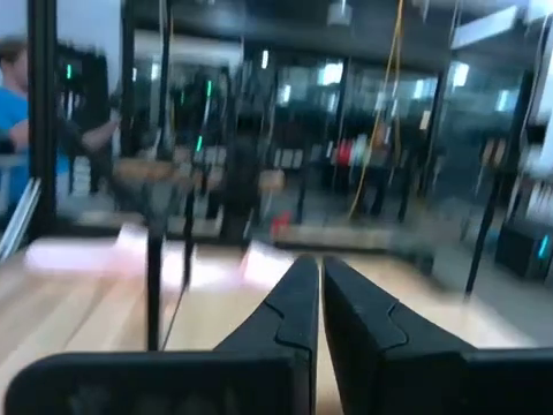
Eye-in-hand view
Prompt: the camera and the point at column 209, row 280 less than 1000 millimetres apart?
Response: yep

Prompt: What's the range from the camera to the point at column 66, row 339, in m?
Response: 0.428 metres

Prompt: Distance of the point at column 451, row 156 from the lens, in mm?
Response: 4479 millimetres

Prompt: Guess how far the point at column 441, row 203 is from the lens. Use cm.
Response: 462.9 centimetres

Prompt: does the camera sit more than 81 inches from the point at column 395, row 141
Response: yep

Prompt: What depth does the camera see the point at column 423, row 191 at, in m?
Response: 4.636 metres

